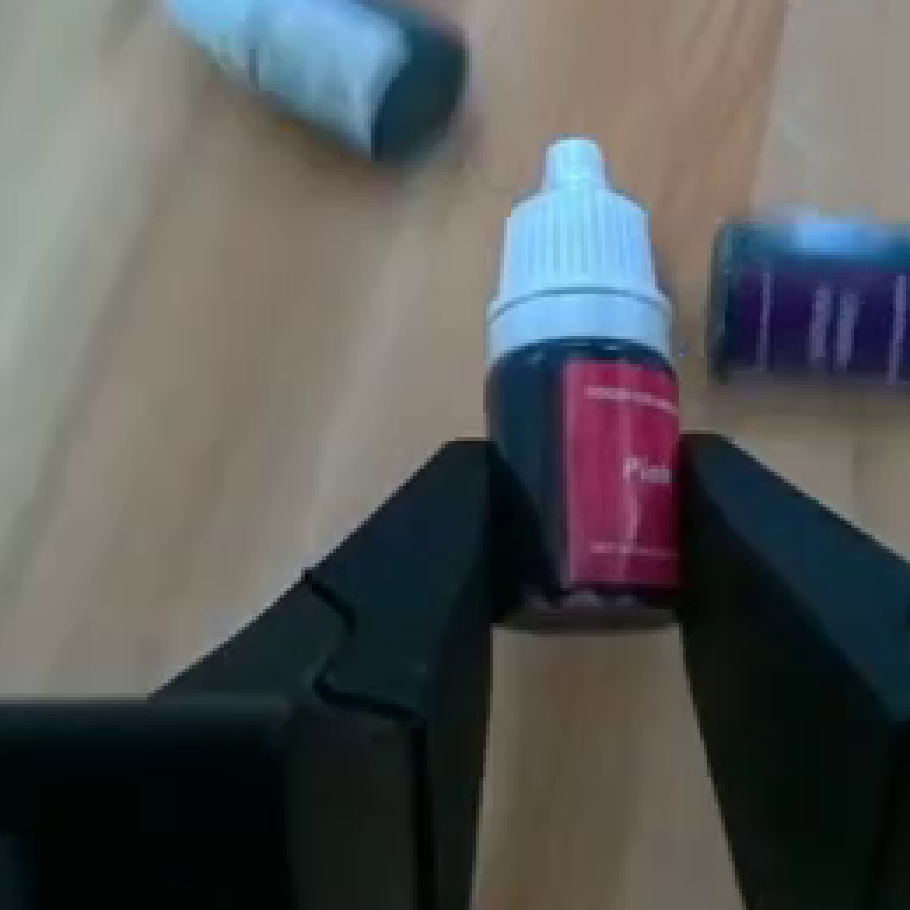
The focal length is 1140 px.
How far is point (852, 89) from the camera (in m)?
0.149
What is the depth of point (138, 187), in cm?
15.5
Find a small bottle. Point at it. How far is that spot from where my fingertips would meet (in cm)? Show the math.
Where the fingertips would meet: at (595, 497), depth ~ 11.0 cm
Small bottle: at (579, 309), depth ~ 10.4 cm
Forward = object depth - fingertip depth = 10.4 - 11.0 = -0.6 cm
Right of the fingertips ~ -0.2 cm
Down from the fingertips ~ -1.8 cm
Straight-line distance = sqrt(forward**2 + right**2 + down**2) = sqrt((-0.6)**2 + (-0.2)**2 + (-1.8)**2) = 1.9 cm
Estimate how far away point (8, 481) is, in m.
0.139
